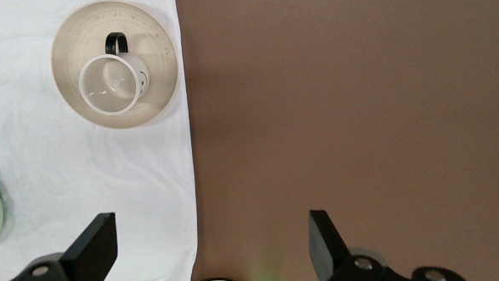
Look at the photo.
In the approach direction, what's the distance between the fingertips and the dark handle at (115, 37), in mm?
375 mm.

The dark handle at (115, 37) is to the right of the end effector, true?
No

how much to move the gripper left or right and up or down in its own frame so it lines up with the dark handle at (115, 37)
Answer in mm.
176 mm to the left, 113 mm up.

